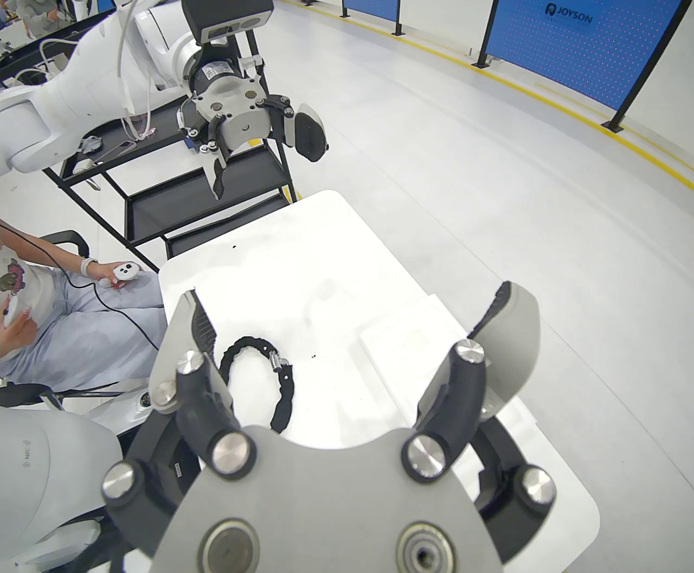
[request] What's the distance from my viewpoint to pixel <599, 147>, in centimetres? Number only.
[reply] 172.1
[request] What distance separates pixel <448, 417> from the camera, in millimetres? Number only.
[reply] 67
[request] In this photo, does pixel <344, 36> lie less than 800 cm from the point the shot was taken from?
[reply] yep
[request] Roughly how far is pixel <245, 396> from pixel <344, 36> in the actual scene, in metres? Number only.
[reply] 4.193
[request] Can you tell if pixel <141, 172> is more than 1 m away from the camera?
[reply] yep
